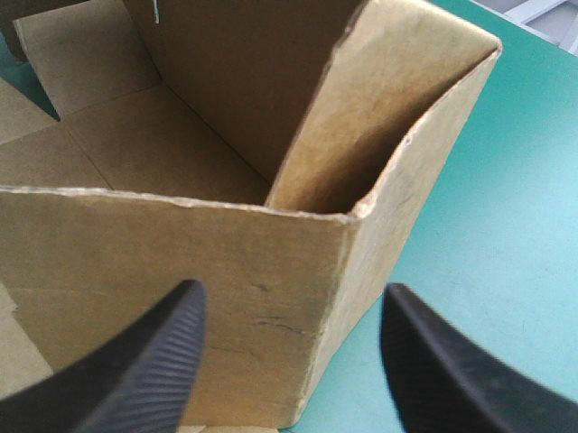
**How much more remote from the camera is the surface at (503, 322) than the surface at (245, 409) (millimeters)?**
88mm

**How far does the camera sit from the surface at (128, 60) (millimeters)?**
400mm

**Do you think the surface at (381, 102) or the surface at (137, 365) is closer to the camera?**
the surface at (137, 365)

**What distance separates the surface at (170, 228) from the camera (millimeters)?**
116mm

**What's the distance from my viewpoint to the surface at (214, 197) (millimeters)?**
338mm

